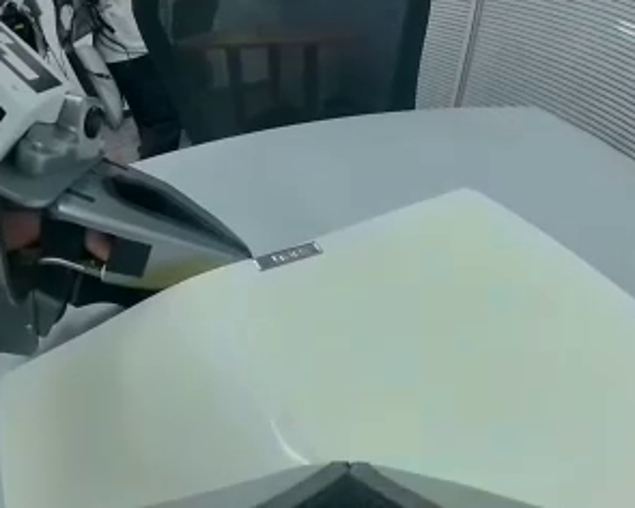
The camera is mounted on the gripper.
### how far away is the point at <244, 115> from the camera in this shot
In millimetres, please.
Seen from the camera, the point at <244, 115> lies at a depth of 533 millimetres.

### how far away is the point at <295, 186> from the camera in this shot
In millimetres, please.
Seen from the camera, the point at <295, 186> lies at a depth of 341 millimetres.

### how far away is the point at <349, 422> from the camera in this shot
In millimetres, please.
Seen from the camera, the point at <349, 422> lies at a depth of 123 millimetres.

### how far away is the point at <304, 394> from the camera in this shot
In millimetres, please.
Seen from the camera, the point at <304, 394> lies at a depth of 132 millimetres.

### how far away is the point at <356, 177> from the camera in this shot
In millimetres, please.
Seen from the camera, the point at <356, 177> lies at a depth of 356 millimetres.

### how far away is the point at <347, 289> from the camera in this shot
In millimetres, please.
Seen from the camera, the point at <347, 289> lies at a depth of 168 millimetres.

